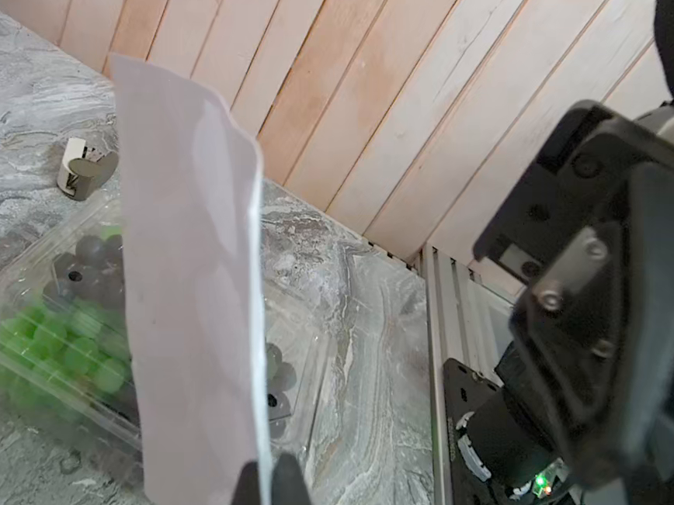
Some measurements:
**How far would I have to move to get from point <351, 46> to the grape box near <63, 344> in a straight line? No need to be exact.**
Roughly 490 mm

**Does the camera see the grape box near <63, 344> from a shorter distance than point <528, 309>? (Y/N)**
N

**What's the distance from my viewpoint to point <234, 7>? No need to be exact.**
Roughly 628 mm

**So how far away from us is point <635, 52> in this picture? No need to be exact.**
Roughly 619 mm

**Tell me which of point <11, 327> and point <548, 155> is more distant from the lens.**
Point <11, 327>

